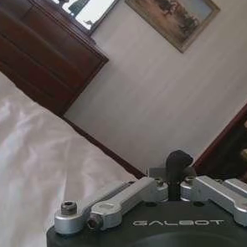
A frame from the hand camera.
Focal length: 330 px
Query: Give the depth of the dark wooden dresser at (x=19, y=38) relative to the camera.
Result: About 265.8cm from the camera.
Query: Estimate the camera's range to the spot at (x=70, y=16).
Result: Looks like 303.2cm.
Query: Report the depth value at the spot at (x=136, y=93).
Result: I'd estimate 338.7cm.
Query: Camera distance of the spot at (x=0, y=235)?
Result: It's roughly 66.4cm from the lens.
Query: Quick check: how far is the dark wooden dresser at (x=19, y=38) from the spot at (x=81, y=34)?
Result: approx 49.4cm
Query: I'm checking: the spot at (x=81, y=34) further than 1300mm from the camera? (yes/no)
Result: yes
